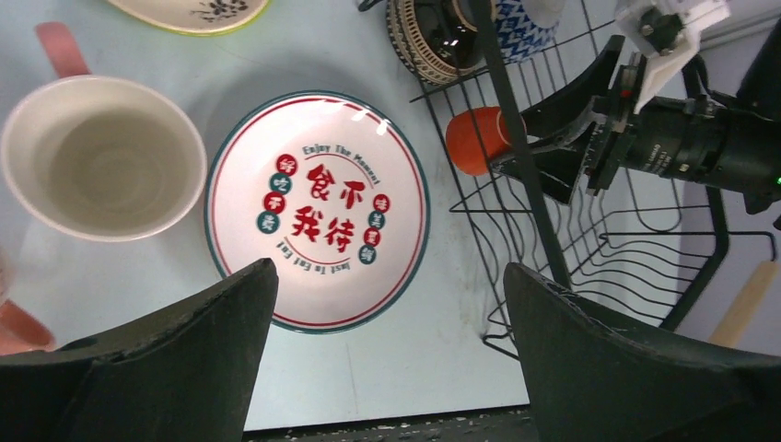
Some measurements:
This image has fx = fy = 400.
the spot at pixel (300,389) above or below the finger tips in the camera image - Below.
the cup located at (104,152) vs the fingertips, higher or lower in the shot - Higher.
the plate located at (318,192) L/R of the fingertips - Left.
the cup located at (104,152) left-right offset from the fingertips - 19.0 cm left.
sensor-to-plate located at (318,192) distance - 33.9 cm.
